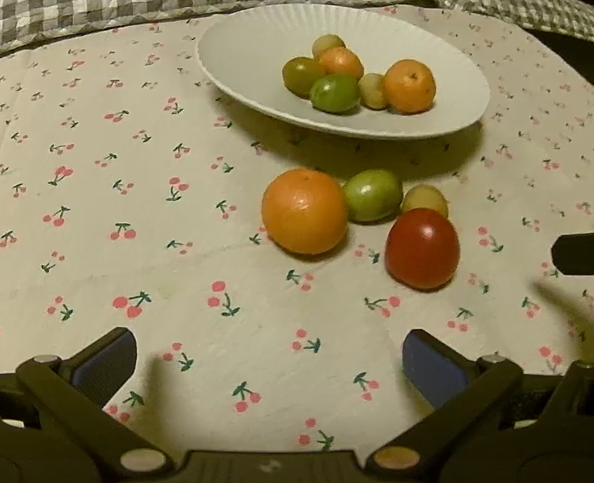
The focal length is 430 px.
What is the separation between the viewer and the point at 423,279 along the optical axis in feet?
0.633

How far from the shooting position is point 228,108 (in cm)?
28.2

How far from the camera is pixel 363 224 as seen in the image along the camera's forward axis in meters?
0.230

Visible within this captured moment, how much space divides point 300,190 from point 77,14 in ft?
1.076

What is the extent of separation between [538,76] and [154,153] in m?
0.417

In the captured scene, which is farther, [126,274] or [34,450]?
[126,274]

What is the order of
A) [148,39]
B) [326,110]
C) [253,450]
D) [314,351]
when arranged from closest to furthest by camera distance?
1. [253,450]
2. [314,351]
3. [326,110]
4. [148,39]

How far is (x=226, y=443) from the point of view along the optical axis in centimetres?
14.9

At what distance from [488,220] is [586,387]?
178 millimetres

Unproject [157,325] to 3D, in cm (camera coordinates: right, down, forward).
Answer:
(-6.0, 3.7, 17.8)

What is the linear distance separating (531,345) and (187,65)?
309 mm

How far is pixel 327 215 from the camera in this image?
194mm

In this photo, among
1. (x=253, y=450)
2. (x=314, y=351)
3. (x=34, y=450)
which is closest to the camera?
(x=34, y=450)

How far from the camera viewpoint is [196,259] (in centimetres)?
20.3

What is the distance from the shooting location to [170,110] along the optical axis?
27.8 centimetres

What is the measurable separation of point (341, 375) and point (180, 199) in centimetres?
12.7

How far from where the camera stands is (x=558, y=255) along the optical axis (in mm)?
175

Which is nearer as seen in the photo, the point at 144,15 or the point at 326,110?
the point at 326,110

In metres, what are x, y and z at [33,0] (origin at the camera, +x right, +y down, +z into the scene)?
(-0.263, -0.243, 0.325)

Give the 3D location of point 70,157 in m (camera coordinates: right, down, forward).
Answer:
(-0.143, -0.053, 0.244)

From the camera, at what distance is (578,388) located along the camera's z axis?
0.075 meters

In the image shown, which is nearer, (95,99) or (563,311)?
(563,311)

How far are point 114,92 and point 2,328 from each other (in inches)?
7.94
